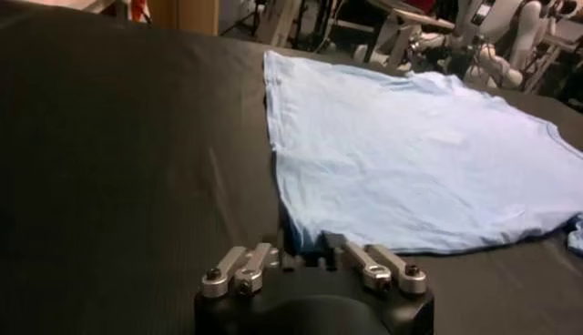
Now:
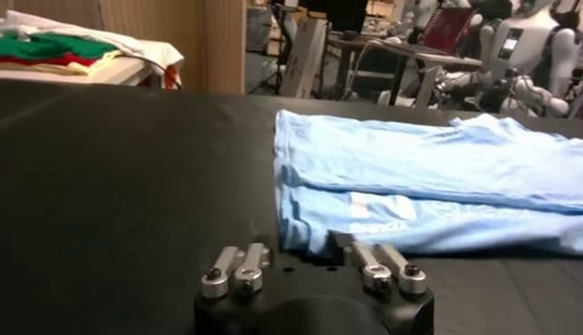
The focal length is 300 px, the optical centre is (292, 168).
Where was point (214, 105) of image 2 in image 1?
[183, 44]
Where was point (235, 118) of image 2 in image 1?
[203, 59]
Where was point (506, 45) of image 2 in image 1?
[479, 11]
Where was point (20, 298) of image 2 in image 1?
[21, 191]
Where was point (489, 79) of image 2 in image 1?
[458, 44]
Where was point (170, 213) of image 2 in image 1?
[142, 138]
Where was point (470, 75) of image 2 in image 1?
[443, 37]
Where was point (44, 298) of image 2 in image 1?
[41, 192]
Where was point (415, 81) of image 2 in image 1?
[392, 38]
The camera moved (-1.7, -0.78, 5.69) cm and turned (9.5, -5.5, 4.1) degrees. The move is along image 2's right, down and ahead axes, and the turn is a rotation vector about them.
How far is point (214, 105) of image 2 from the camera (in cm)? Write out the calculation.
Match in image 1: (183, 44)
Lens distortion: small
Without the rotation = (183, 44) rotated by (-9.5, 5.5, -4.1) degrees = (213, 108)
Parallax in y = 108 - 105 = 3 px, too small to triangulate
Estimated depth ≈ 48.5 cm
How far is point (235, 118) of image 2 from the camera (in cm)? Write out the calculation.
Match in image 1: (203, 59)
Lens distortion: small
Without the rotation = (203, 59) rotated by (-9.5, 5.5, -4.1) degrees = (231, 120)
Parallax in x = 231 - 235 = -4 px, too small to triangulate
Estimated depth ≈ 44.4 cm
